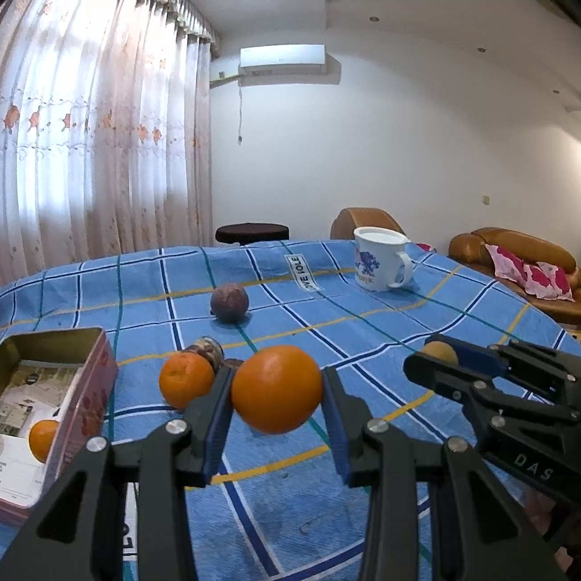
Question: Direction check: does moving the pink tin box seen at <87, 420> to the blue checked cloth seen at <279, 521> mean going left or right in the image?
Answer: right

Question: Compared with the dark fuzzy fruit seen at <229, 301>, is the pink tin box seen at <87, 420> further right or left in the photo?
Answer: left

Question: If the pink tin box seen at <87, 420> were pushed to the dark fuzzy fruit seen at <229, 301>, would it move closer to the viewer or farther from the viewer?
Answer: farther

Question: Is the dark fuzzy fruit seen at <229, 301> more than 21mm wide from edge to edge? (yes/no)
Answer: yes

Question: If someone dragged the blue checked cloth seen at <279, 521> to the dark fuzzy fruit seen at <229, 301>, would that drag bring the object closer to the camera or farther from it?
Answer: farther

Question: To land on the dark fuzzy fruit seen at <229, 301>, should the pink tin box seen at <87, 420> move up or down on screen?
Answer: up

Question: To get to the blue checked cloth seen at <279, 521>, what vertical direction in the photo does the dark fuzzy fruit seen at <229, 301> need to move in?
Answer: down

